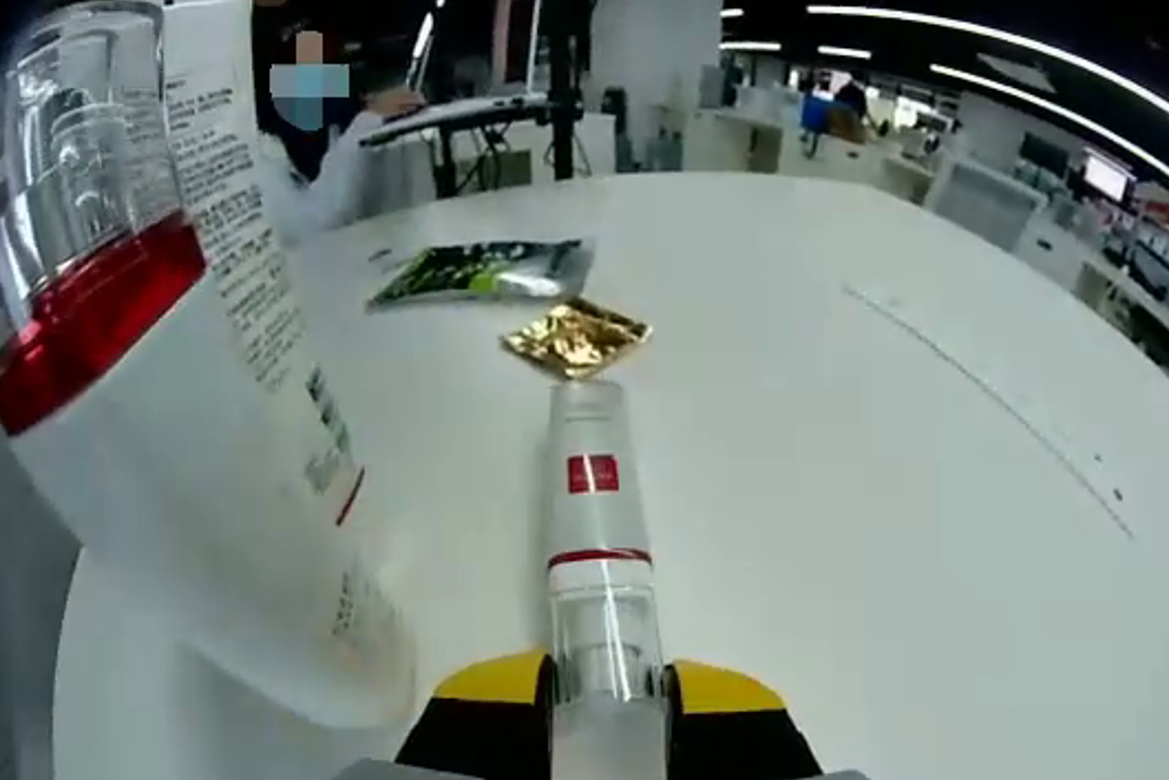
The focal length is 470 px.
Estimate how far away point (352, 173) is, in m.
0.620
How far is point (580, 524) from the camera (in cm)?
13.0
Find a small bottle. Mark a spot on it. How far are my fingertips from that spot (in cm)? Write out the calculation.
Where the fingertips would meet: pixel (649, 636), depth ≈ 12.8 cm
Small bottle: pixel (599, 557), depth ≈ 12.0 cm
Ahead = object depth − fingertip depth = 12.0 − 12.8 = -0.8 cm
Right of the fingertips ≈ -1.4 cm
Down from the fingertips ≈ -2.6 cm
Straight-line distance = √(ahead² + right² + down²) = √((-0.8)² + (-1.4)² + (-2.6)²) = 3.1 cm
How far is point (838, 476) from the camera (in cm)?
17.9
